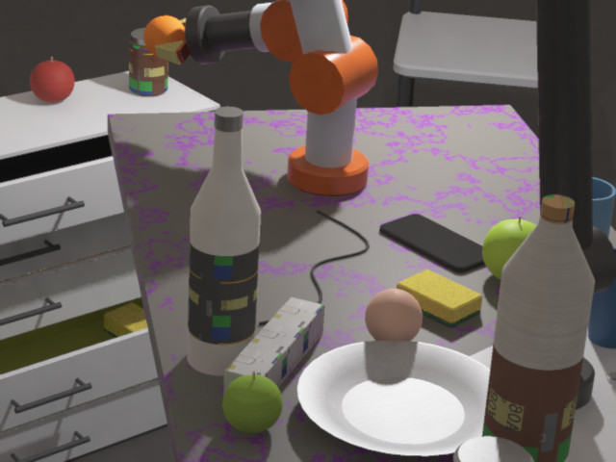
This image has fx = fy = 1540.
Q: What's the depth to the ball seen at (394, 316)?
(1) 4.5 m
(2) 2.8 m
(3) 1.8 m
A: 3
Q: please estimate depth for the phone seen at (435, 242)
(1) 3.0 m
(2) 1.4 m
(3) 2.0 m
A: 3
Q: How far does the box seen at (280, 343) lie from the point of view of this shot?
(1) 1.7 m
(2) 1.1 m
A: 1
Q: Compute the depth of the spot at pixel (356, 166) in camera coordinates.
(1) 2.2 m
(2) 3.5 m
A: 1
